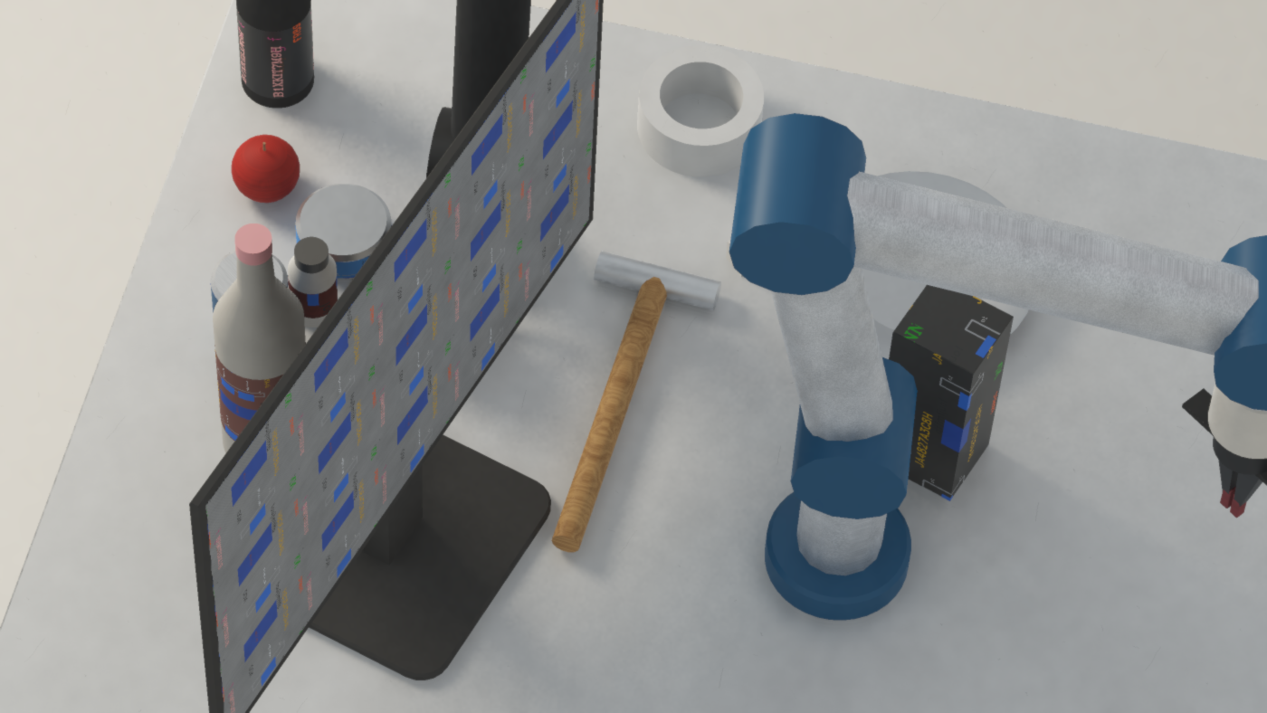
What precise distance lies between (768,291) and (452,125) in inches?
13.22

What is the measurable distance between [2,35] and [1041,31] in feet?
3.844

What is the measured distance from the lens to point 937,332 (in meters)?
3.601

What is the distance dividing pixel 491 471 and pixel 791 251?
1.864ft

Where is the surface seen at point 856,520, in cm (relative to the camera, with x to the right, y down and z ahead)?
(18.5, 13.6, 358.9)

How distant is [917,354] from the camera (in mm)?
3604

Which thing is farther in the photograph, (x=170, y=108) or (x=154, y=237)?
(x=170, y=108)

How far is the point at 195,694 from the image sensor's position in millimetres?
3617

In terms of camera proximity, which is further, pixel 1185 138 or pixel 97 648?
pixel 1185 138

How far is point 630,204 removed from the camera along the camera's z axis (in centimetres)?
390.9

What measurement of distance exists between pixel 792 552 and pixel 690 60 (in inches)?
20.42

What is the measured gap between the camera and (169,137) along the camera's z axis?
479.3 centimetres

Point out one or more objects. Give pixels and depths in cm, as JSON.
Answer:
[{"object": "can", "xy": [345, 223], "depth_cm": 384.4}, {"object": "bottle", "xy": [313, 279], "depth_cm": 376.8}]

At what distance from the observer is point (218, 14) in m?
4.889

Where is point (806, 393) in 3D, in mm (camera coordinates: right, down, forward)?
(138, 29, 3450)

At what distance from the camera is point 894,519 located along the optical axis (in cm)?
369.4

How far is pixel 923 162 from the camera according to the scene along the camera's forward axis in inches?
155.41

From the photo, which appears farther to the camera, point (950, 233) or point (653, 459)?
point (653, 459)
